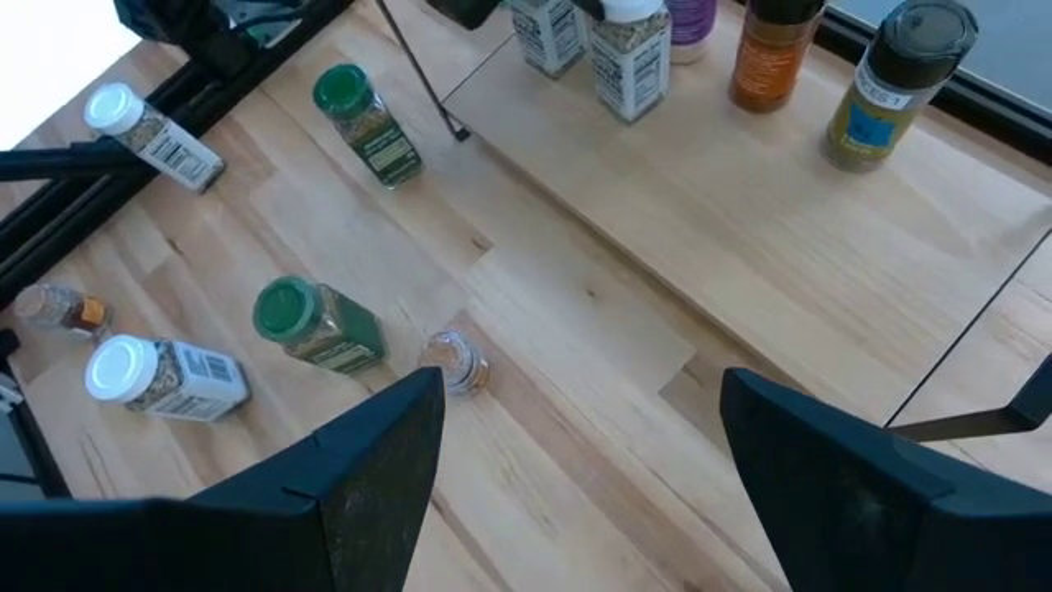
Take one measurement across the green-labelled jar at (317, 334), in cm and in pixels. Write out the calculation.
Physical size ≈ 5.3 cm
Edges: (308, 360), (334, 289)
Size in pixels = √((334 - 308)² + (360 - 289)²) = 76 px
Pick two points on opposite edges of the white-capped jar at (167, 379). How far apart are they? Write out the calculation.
Physical size ≈ 5.7 cm
Edges: (162, 416), (173, 340)
Size in pixels = √((173 - 162)² + (416 - 340)²) = 77 px
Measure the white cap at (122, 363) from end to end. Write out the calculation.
Physical size ≈ 4.5 cm
Edges: (113, 402), (129, 336)
Size in pixels = √((129 - 113)² + (402 - 336)²) = 68 px
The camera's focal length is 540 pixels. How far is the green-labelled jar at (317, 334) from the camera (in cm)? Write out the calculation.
Distance from the camera = focal length × physical size / size in pixels = 540 × 5.3 / 76 = 37.7 cm
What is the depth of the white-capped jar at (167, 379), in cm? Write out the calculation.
Distance from the camera = focal length × physical size / size in pixels = 540 × 5.7 / 77 = 40.0 cm
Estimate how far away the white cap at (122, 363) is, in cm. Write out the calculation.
Distance from the camera = focal length × physical size / size in pixels = 540 × 4.5 / 68 = 35.7 cm
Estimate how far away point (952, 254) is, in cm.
33.5
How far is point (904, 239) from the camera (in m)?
0.344
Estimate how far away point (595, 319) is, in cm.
41.2
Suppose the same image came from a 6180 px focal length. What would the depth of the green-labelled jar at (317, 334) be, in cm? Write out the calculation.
Distance from the camera = focal length × physical size / size in pixels = 6180 × 5.3 / 76 = 431.0 cm
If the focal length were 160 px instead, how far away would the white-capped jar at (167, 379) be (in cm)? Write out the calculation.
Distance from the camera = focal length × physical size / size in pixels = 160 × 5.7 / 77 = 11.8 cm
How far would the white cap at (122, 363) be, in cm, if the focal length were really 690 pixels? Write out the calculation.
Distance from the camera = focal length × physical size / size in pixels = 690 × 4.5 / 68 = 45.7 cm
